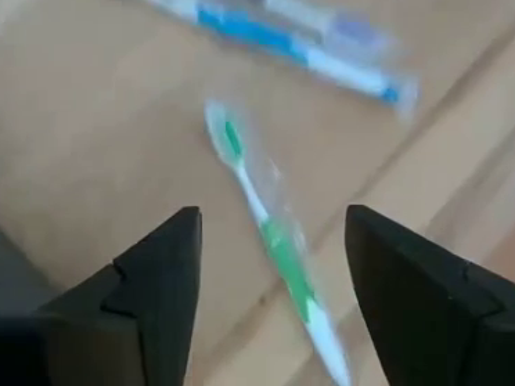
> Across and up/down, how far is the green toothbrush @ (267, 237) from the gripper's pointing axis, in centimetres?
Go 1.0 centimetres to the right and 7.2 centimetres down.
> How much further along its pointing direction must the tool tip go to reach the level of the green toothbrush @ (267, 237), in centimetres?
Something like 10.9 centimetres.
